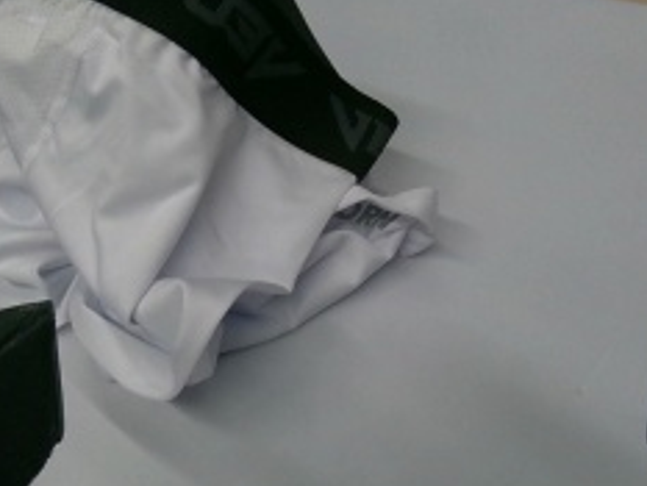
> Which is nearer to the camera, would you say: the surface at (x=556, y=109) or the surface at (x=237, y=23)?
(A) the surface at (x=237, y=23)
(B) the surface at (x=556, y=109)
(A)
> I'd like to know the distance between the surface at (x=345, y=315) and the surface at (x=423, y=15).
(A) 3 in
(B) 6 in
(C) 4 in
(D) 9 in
(D)
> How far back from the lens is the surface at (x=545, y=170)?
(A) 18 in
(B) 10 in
(B)
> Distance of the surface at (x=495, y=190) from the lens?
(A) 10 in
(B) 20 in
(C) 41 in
(A)
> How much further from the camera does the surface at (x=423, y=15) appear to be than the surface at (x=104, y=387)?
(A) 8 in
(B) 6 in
(B)
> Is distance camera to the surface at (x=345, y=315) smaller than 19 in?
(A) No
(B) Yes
(B)
